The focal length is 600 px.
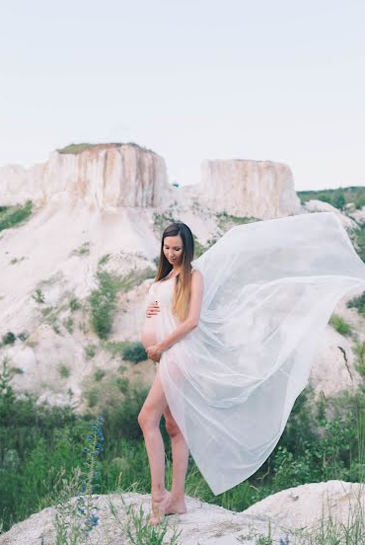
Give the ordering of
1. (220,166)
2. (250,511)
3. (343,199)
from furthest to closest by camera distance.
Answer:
(343,199), (220,166), (250,511)

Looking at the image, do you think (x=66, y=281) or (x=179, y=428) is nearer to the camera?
(x=179, y=428)

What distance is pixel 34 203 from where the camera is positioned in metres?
28.8

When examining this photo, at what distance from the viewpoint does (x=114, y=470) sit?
647 cm

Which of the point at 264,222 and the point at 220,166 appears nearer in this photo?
the point at 264,222

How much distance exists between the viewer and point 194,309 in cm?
358

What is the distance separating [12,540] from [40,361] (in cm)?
1472

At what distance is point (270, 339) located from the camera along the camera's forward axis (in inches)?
146

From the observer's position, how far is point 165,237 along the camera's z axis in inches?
147

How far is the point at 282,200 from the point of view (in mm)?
31566

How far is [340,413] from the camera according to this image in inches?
484

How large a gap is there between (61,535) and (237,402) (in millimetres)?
1539

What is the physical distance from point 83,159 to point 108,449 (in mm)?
21047

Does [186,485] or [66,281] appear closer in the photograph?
[186,485]

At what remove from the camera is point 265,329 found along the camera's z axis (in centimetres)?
377

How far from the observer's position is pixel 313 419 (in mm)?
11436

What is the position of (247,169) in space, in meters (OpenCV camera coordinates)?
(3.36, -5.36, 31.34)

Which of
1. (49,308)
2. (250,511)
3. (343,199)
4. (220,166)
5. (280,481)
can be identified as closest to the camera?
(250,511)

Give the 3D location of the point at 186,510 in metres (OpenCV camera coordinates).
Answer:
(0.03, 1.49, 3.79)

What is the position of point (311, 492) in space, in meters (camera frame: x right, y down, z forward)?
(1.02, 1.74, 4.83)

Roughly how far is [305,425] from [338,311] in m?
12.0

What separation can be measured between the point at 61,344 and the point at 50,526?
15.6 metres

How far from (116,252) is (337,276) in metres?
20.1
